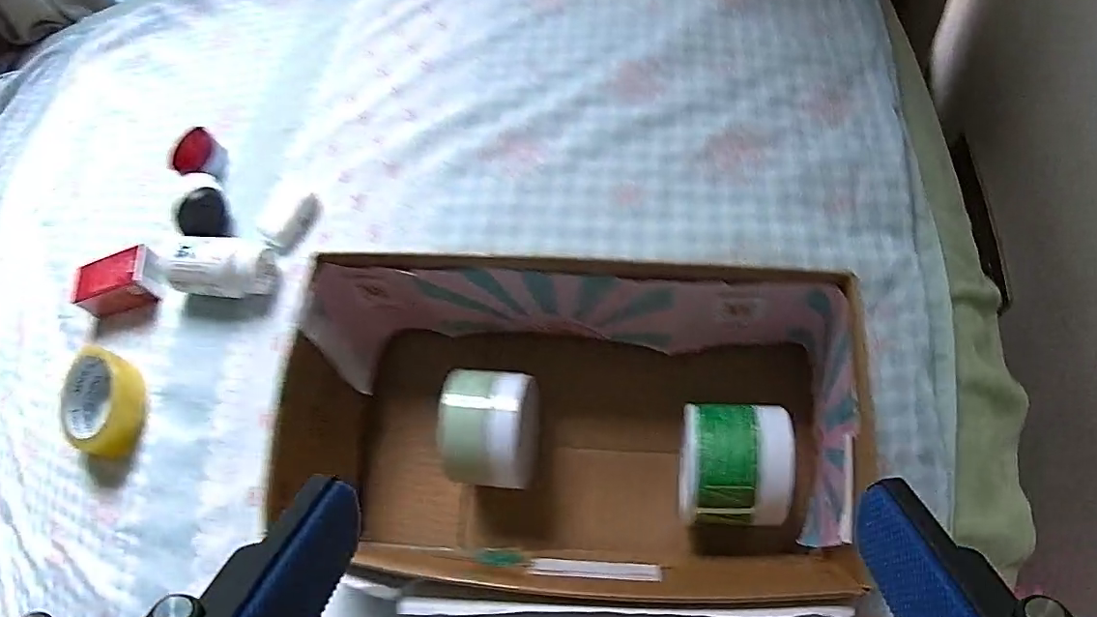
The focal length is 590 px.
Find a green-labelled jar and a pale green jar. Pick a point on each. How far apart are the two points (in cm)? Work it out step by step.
Green-labelled jar: at (736, 463), depth ≈ 29.2 cm
Pale green jar: at (489, 427), depth ≈ 31.4 cm
Gap across the image ≈ 13.0 cm
Depth gap = 31.4 − 29.2 = 2.2 cm
Distance = √(gap across the image² + depth gap²) = √(13.0² + 2.2²) = 13.2 cm
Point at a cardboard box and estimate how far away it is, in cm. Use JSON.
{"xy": [564, 577], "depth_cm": 26.9}
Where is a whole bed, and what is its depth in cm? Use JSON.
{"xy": [603, 118], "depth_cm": 46.7}
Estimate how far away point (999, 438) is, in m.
0.361
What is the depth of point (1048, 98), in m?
0.466
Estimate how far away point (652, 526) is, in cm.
34.7
